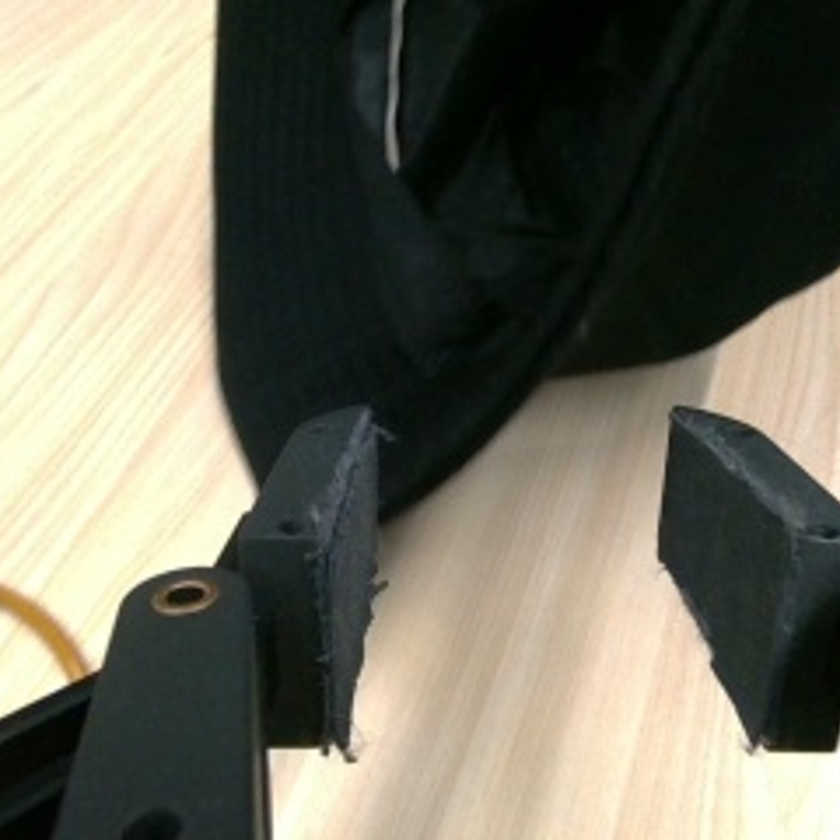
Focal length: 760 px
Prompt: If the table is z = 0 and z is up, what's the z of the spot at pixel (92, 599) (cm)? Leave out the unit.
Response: 0.0

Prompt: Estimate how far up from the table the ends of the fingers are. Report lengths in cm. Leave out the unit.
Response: 11.7

